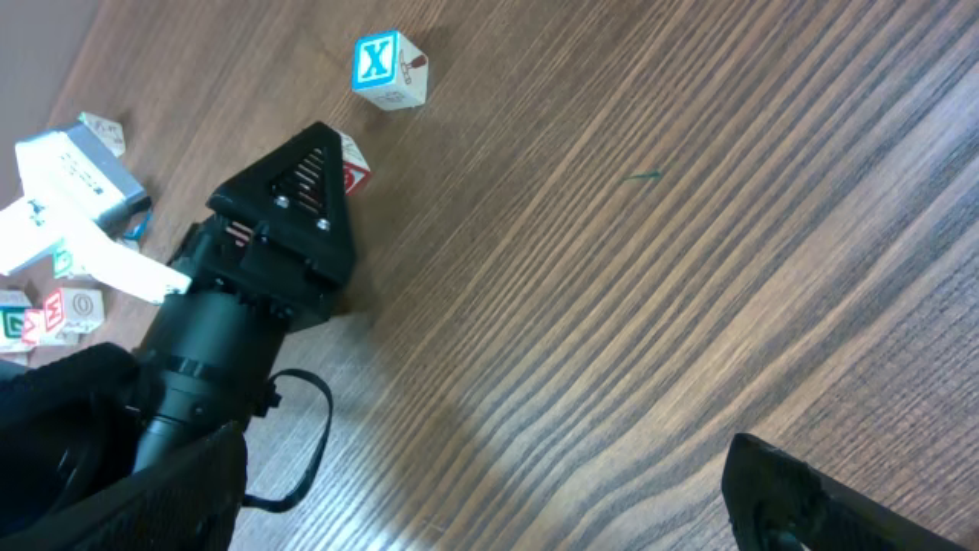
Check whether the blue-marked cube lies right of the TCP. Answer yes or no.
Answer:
No.
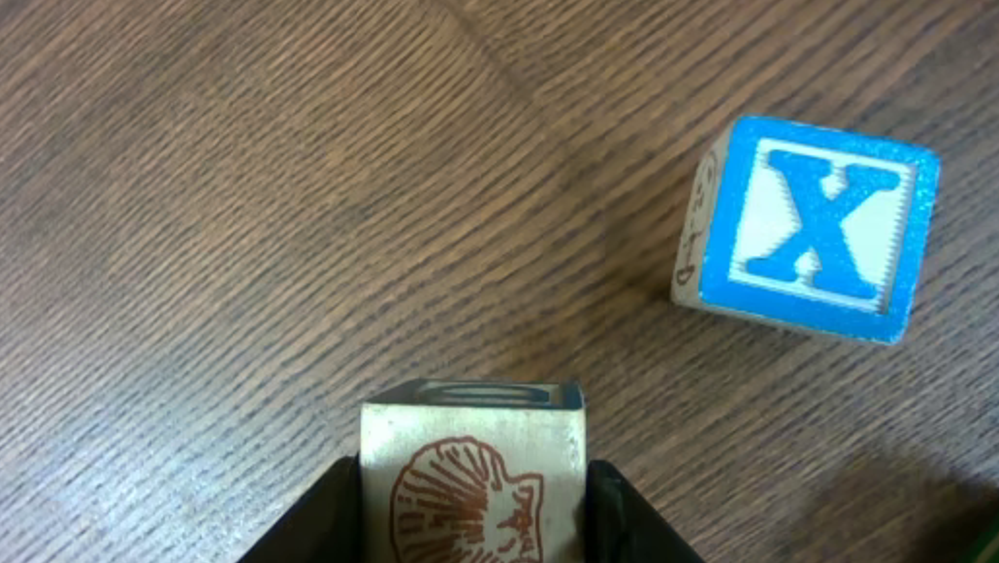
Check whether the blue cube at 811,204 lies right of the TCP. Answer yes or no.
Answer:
Yes.
